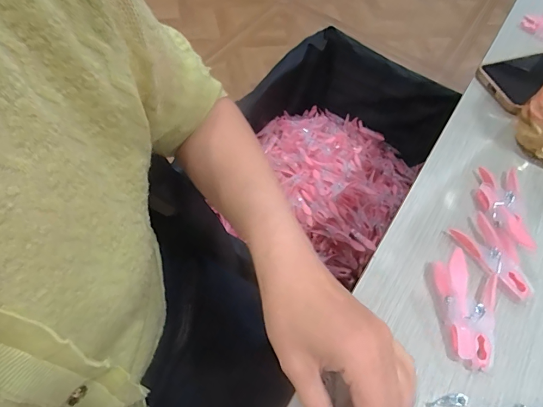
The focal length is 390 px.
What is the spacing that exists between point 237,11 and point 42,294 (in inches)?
74.07

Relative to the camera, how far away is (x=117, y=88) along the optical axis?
8.99 inches

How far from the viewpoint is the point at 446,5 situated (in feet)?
5.724

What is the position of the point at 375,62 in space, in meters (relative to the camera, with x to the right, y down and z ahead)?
(0.268, -0.362, 1.014)

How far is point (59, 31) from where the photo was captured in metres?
0.194

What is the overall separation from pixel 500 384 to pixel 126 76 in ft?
1.077

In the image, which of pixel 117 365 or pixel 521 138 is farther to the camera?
pixel 521 138

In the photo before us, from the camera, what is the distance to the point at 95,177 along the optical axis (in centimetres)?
22.9

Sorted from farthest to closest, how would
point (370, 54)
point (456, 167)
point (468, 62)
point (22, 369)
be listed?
1. point (468, 62)
2. point (370, 54)
3. point (456, 167)
4. point (22, 369)

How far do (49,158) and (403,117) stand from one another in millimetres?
1017

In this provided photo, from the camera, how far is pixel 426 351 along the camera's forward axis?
0.951 ft

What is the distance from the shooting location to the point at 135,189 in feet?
0.901

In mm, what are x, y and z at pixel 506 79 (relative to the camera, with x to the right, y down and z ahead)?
(271, -143, 451)

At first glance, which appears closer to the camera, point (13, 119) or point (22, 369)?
point (13, 119)

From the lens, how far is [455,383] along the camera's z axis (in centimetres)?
27.6

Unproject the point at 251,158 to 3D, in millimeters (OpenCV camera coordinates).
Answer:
(-17, -38, 334)

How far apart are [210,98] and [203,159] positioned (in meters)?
0.058

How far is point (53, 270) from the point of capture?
20.7 centimetres

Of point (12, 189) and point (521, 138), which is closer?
point (12, 189)

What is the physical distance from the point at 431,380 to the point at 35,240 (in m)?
0.272

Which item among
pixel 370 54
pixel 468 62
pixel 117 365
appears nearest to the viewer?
pixel 117 365

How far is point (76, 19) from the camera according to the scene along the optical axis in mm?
205

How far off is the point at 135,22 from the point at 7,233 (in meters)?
0.150
